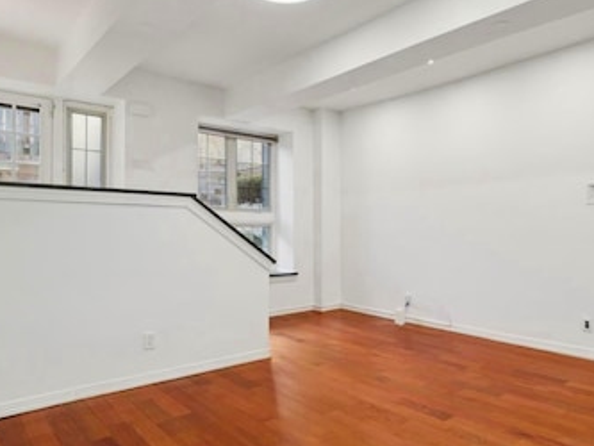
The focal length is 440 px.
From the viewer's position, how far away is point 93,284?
3.33 metres

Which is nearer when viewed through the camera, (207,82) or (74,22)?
(74,22)

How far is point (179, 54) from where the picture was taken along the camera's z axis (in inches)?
186

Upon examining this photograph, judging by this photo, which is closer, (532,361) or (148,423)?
(148,423)

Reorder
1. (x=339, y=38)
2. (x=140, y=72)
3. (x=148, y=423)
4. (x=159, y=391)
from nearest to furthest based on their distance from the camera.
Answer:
(x=148, y=423)
(x=159, y=391)
(x=339, y=38)
(x=140, y=72)

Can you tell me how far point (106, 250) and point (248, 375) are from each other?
144 centimetres

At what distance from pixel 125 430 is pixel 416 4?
11.6 feet

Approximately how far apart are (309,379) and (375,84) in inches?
138

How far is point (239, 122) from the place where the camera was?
5.97m

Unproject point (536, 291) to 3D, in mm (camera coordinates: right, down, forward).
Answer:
(2419, 693, 4176)

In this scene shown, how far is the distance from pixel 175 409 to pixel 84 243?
131cm

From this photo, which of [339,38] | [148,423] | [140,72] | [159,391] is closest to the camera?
[148,423]

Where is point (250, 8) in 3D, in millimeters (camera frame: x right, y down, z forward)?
(-340, -1735, 3683)

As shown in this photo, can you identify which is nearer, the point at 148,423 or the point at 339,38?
the point at 148,423

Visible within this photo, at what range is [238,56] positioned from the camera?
4714 mm

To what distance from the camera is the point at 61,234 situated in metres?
3.23

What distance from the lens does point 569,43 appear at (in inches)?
154

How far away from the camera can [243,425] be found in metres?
2.70

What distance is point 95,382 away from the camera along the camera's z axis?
10.9ft

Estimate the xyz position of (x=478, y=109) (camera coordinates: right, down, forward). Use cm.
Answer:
(207, -126, 476)

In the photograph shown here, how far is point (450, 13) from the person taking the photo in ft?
10.1

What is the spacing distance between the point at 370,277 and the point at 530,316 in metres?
2.33

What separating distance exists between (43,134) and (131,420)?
3.25 m
